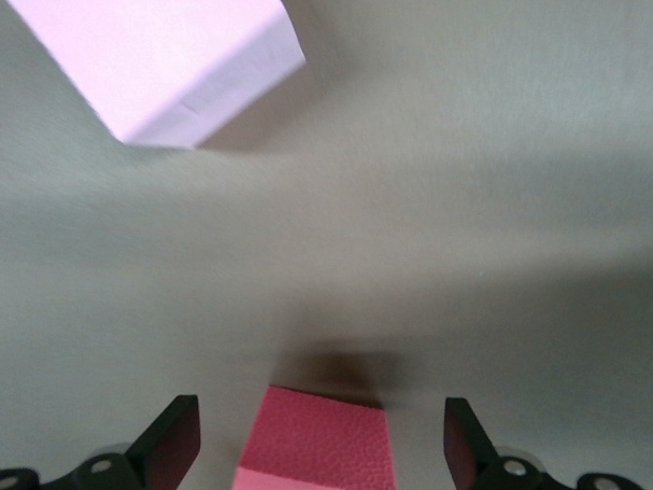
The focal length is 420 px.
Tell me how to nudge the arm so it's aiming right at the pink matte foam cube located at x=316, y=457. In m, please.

The move is 0.002 metres to the left and 0.015 metres down.

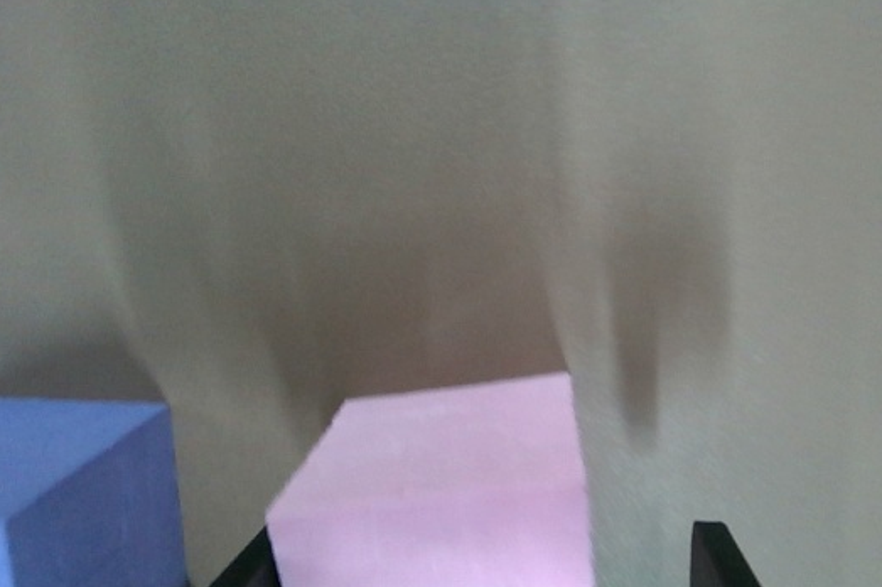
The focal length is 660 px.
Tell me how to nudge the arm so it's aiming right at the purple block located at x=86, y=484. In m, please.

The move is 0.093 metres to the left and 0.024 metres up.

